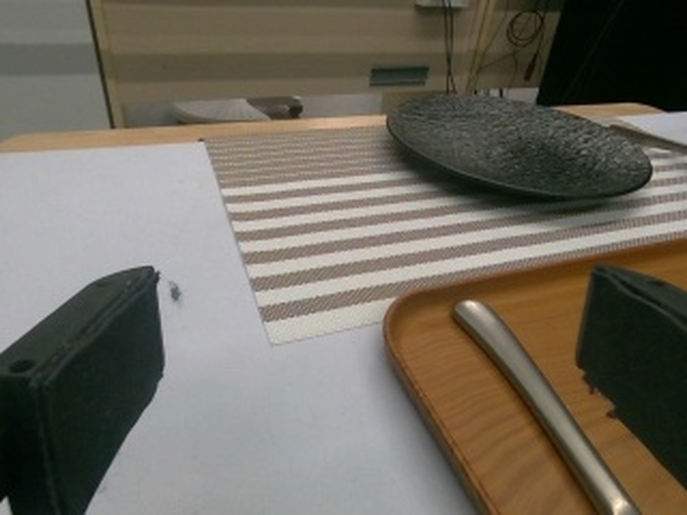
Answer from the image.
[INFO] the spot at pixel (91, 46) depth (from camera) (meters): 1.143
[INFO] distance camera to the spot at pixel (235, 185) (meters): 0.324
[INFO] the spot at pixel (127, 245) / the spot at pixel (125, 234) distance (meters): 0.012
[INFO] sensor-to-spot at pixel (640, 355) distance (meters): 0.082
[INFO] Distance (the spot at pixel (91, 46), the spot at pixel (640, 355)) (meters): 1.383
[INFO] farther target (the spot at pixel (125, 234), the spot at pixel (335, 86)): spot at pixel (335, 86)
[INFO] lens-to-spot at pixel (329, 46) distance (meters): 1.410
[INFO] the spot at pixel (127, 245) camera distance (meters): 0.255
